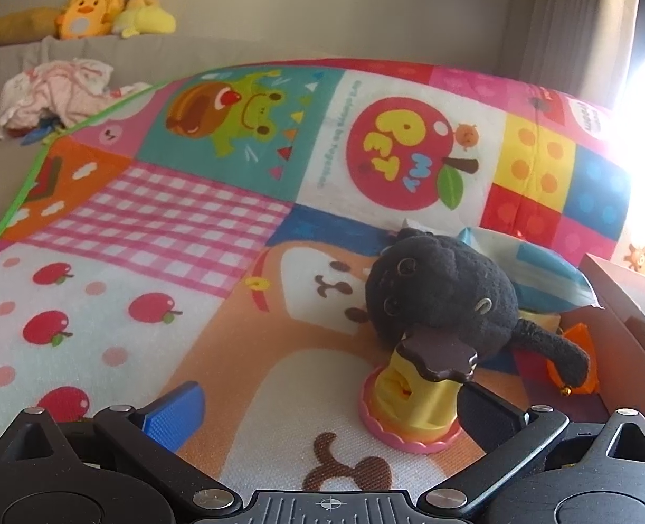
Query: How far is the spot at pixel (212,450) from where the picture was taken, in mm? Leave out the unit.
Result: 145
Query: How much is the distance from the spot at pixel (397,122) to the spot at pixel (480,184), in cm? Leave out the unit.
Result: 11.5
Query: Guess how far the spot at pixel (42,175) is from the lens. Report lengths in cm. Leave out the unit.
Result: 35.6
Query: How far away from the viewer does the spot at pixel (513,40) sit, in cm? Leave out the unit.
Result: 96.3
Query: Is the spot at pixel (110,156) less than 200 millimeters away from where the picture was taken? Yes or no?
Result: No
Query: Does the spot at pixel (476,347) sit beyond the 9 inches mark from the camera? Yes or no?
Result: No
